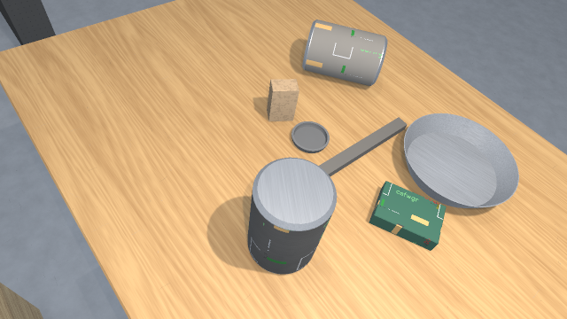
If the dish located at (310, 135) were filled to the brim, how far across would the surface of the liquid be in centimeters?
Approx. 4.5 cm.

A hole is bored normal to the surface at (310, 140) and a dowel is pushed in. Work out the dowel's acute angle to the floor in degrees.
Approx. 90°.

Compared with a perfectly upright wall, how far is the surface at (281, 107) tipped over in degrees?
Approx. 0°.

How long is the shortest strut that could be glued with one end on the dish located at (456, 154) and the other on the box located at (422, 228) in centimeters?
Approx. 0.7 cm.

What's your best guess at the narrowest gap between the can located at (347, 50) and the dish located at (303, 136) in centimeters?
Approx. 8.9 cm.

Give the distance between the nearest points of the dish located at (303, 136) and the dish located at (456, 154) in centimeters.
Approx. 9.4 cm.

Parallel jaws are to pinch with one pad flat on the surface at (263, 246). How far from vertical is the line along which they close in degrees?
Approx. 90°.

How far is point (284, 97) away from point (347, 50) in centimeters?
Approx. 12.3 cm.

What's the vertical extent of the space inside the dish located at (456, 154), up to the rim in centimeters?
Approx. 2.5 cm.

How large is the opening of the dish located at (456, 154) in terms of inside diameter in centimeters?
Approx. 14.4 cm.

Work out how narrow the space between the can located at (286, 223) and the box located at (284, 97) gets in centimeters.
Approx. 13.7 cm.

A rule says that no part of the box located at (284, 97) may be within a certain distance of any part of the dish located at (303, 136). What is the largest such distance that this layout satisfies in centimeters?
Approx. 1.2 cm.

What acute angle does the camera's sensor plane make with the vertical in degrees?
Approx. 53°.

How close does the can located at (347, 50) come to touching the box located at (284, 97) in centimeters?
Approx. 6.6 cm.

